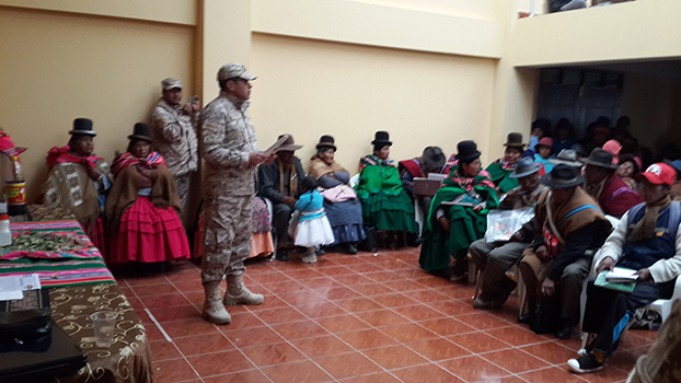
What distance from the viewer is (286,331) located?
13.8 ft

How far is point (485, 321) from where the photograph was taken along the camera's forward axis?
461cm

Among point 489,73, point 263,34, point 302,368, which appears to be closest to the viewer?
point 302,368

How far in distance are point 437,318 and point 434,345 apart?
585 mm

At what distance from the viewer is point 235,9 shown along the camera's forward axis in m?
6.25

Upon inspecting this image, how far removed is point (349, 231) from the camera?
21.6ft

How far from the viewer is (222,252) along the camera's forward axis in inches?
168

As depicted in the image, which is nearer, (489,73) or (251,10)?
(251,10)

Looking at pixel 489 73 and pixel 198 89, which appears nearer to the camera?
pixel 198 89

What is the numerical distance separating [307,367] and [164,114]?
10.8 ft

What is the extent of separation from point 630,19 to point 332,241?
4.20 metres

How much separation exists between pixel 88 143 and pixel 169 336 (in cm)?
236

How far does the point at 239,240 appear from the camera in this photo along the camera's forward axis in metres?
4.41

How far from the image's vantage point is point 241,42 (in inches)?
249

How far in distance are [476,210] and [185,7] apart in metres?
3.63

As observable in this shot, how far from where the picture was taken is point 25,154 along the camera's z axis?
18.6 ft

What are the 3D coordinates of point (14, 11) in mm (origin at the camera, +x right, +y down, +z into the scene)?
(-3047, -1685, 5508)

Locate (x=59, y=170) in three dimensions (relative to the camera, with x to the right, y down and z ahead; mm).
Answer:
(-2530, -192, 5305)

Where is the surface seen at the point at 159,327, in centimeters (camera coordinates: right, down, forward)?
(-129, 97, 419)

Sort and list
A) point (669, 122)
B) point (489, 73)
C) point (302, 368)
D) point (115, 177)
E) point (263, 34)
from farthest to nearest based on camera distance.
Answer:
point (669, 122), point (489, 73), point (263, 34), point (115, 177), point (302, 368)

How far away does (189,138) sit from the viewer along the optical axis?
6.08 m

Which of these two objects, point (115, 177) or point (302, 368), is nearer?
point (302, 368)

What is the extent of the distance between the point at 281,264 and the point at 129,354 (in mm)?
4352
